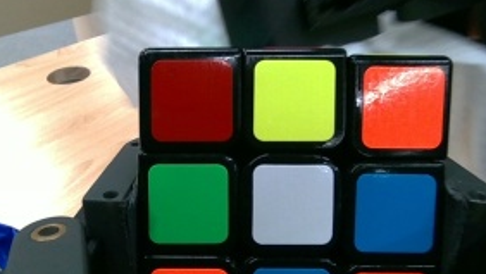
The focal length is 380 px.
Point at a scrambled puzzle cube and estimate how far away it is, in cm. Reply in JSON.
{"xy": [293, 135], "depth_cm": 7.1}
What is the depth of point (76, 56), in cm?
48.8
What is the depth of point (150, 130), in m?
0.07
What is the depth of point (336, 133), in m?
0.07
